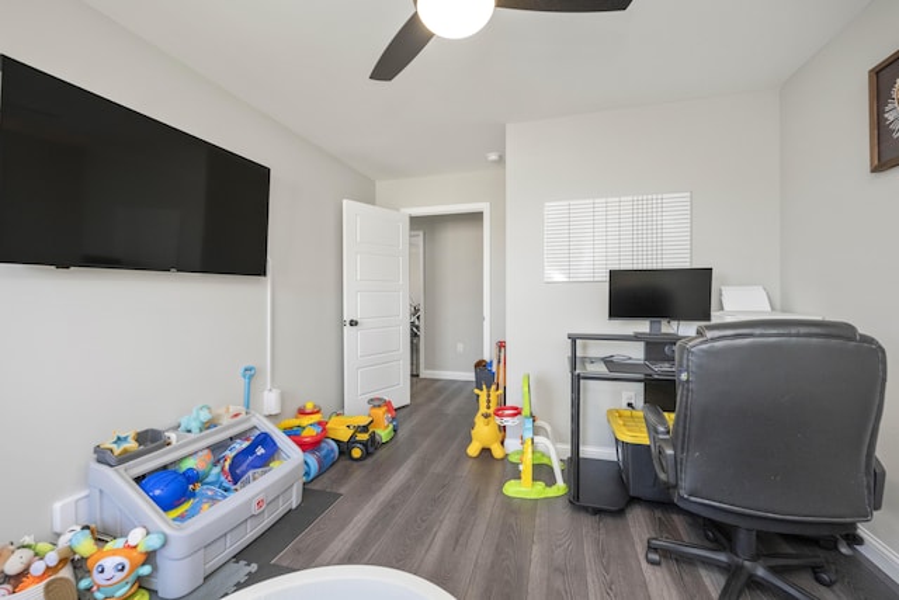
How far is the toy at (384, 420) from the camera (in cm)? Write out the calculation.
Endpoints: (378, 396), (386, 443)
True size ≈ 38.3 cm
Size in pixels = √((386 - 378)² + (443 - 396)²) = 48 px
Focal length ≈ 370 px
Depth = focal length · true size / size in pixels = 370 · 38.3 / 48 = 295.2 cm
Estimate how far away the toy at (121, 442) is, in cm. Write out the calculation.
Endpoints: (97, 446), (137, 433)
True size ≈ 19.0 cm
Size in pixels = √((137 - 97)² + (446 - 433)²) = 42 px
Depth = focal length · true size / size in pixels = 370 · 19.0 / 42 = 167.4 cm
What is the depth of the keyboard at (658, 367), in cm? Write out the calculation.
Endpoints: (645, 364), (675, 365)
True size ≈ 17.0 cm
Size in pixels = √((675 - 645)² + (365 - 364)²) = 30 px
Depth = focal length · true size / size in pixels = 370 · 17.0 / 30 = 209.7 cm
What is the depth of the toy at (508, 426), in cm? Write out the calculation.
Endpoints: (505, 404), (517, 450)
True size ≈ 33.5 cm
Size in pixels = √((517 - 505)² + (450 - 404)²) = 48 px
Depth = focal length · true size / size in pixels = 370 · 33.5 / 48 = 258.2 cm
